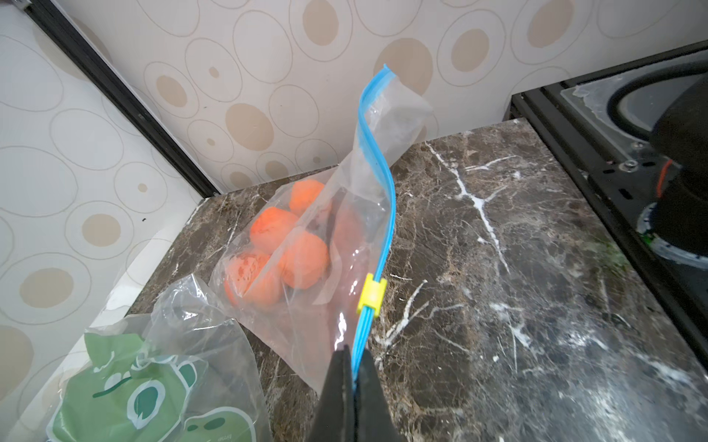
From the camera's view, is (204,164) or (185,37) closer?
(185,37)

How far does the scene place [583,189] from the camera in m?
0.292

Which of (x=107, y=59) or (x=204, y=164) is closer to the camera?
(x=107, y=59)

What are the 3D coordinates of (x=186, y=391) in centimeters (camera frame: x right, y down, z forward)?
(-17.9, 17.5, 26.8)

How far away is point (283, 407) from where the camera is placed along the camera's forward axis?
254mm

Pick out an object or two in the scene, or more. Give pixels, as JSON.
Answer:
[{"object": "zip-top bag", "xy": [302, 337]}, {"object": "yellow slider", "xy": [370, 292]}]

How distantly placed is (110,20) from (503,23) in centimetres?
65.1

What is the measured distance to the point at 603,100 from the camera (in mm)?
359

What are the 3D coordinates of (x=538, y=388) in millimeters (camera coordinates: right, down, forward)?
(151, 128, 199)

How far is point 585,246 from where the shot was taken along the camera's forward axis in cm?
25.3

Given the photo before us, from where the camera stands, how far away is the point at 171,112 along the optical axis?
21.15 inches

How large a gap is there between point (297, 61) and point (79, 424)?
537mm

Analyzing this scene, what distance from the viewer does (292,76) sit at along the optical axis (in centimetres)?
46.1

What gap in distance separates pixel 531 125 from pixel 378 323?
1.231ft

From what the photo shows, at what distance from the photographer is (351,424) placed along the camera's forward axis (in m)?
0.063

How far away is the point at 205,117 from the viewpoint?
53.7 cm

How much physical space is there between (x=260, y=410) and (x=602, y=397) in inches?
11.70

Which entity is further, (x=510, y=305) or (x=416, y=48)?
(x=416, y=48)
